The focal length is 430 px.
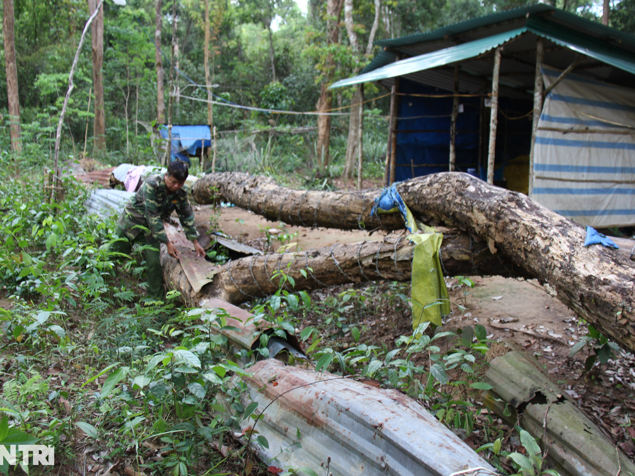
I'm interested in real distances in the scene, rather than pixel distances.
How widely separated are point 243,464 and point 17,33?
1887cm

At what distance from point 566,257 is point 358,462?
1601 millimetres

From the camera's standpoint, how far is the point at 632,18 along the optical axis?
14.4m

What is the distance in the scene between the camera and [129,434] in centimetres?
202

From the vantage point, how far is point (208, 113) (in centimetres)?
1422

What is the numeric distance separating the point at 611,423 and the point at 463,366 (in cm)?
110

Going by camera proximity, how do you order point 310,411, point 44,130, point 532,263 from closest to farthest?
point 310,411 < point 532,263 < point 44,130

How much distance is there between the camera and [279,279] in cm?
360

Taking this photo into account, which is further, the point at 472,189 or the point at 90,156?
the point at 90,156

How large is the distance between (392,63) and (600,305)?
22.5ft

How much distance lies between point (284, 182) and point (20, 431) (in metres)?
8.98

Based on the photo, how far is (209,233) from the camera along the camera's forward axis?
5466mm

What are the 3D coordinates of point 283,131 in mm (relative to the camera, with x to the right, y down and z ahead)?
(-1074, -3386, 13478)

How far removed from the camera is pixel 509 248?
9.09 ft

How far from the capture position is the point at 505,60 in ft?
25.8

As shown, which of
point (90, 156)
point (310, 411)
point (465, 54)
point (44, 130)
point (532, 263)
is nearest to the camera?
point (310, 411)

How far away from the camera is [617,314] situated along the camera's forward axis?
208 centimetres

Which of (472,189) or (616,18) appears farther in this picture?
(616,18)

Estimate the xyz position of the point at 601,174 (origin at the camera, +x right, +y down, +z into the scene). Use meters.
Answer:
(4.31, -0.97, 6.54)

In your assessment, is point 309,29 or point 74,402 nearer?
point 74,402

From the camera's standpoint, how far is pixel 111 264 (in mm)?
3219

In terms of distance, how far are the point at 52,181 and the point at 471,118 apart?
811 centimetres

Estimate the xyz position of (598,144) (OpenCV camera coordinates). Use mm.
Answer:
(4196, -1403, 6429)
